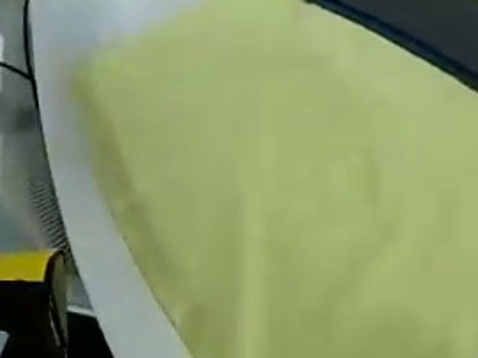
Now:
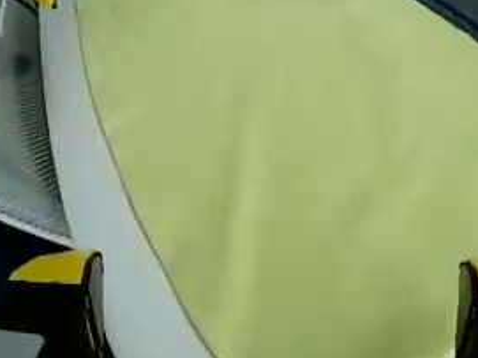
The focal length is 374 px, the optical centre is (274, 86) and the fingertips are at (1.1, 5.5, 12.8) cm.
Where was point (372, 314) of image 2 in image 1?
out of view
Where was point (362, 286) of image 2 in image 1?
[363, 335]
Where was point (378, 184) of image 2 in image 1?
[372, 235]
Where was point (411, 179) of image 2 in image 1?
[403, 227]
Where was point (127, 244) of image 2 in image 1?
[146, 316]
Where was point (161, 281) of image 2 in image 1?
[178, 345]
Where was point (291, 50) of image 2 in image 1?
[281, 112]
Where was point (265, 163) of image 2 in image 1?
[265, 226]
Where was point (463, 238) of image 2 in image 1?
[457, 282]
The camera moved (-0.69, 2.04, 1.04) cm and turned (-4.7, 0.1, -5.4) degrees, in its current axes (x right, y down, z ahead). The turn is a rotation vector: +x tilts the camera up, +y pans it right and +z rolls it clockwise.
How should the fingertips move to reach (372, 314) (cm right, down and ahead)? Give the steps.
Match in image 1: out of view, so can't triangulate
Depth by eye ≈ 12.6 cm
Right of the camera ≈ 3.9 cm
Down from the camera ≈ 9.1 cm
From the fingertips = (right, down, depth) - fingertips = (3.9, 9.1, 12.6) - (1.1, 5.5, 12.8) = (2.8, 3.6, -0.2) cm
Between the fingers? no
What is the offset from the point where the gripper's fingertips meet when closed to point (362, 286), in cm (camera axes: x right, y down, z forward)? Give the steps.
Match in image 1: (363, 335)
Lens distortion: large, but it mostly cancels out here
With the camera's turn undone = (363, 335) rotated by (4.7, -0.1, 5.4) degrees = (337, 300)
Parallax in x = 337 - 362 = -25 px
Pixels from centre = 337 - 274 = 63 px
Depth = (focal length * move right - pixels from centre * move ahead) / parallax = (374 * (-0.69) - 63 * 1.04) / (-25) = (-258.06 - 65.52) / (-25) = -323.58 / (-25) = 12.9 cm
Right of the camera ≈ 3.5 cm
Down from the camera ≈ 7.8 cm
From the fingertips = (right, down, depth) - fingertips = (3.5, 7.8, 12.9) - (1.1, 5.5, 12.8) = (2.4, 2.3, 0.1) cm
Between the fingers? no
